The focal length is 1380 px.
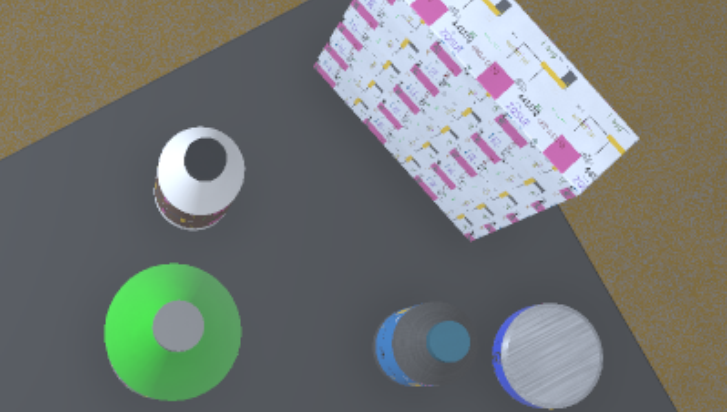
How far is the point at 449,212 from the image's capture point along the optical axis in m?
1.15

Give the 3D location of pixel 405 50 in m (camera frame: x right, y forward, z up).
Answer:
(0.029, 0.956, 0.108)

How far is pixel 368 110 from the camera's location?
1.13 meters

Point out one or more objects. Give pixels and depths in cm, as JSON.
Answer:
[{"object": "box", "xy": [467, 86], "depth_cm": 91.3}, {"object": "bottle", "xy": [425, 345], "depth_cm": 102.5}]

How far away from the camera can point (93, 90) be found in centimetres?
193.0

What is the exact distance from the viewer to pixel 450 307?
1054 millimetres

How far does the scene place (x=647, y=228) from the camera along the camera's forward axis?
2.05 metres

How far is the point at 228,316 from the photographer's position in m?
0.88

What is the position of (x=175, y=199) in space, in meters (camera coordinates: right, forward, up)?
(-0.138, 1.009, 0.005)

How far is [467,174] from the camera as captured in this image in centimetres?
104.3

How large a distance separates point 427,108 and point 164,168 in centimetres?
19.7

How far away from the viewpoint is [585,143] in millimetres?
898
